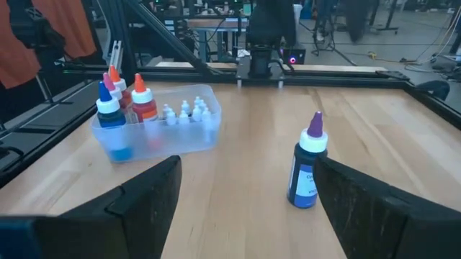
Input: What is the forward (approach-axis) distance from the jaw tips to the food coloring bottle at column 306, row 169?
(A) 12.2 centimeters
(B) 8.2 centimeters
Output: (A) 12.2 centimeters
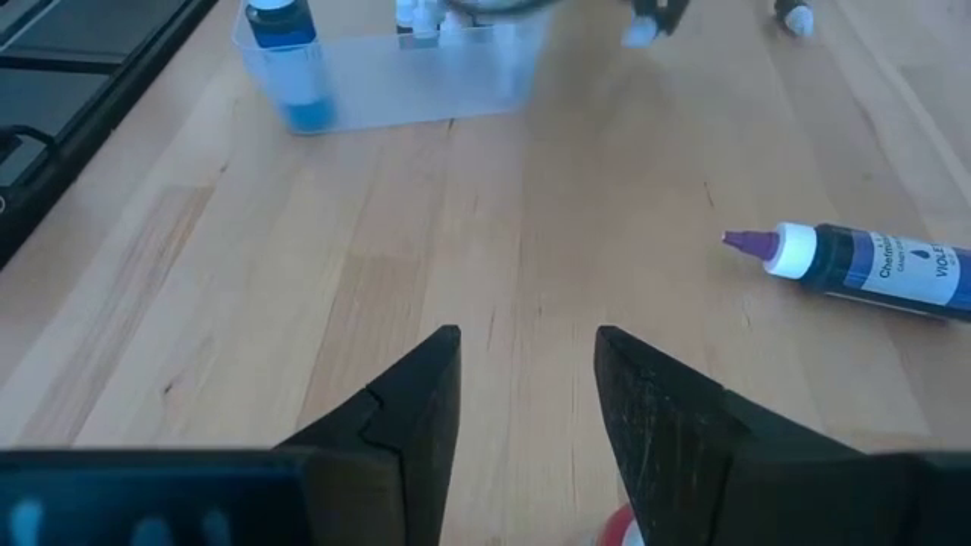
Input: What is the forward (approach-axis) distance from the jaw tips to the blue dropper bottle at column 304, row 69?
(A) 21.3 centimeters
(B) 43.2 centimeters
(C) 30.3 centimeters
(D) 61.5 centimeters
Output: (A) 21.3 centimeters
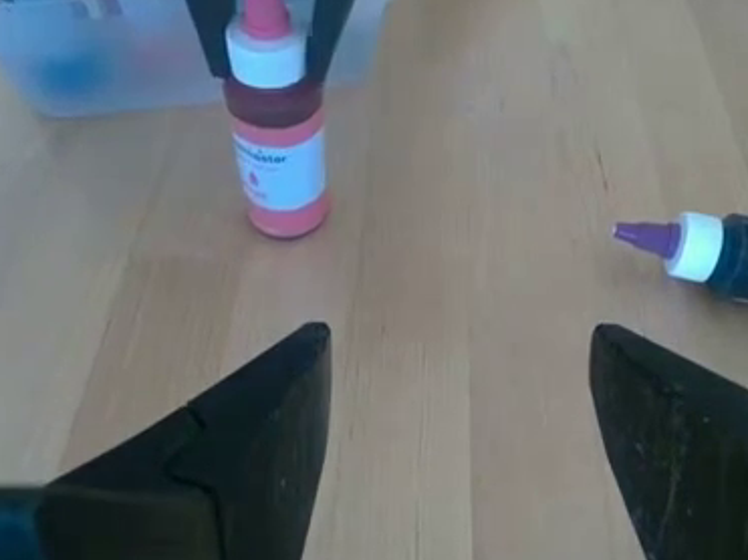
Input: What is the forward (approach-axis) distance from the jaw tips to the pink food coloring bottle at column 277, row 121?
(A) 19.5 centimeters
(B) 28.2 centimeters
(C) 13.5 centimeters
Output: (C) 13.5 centimeters
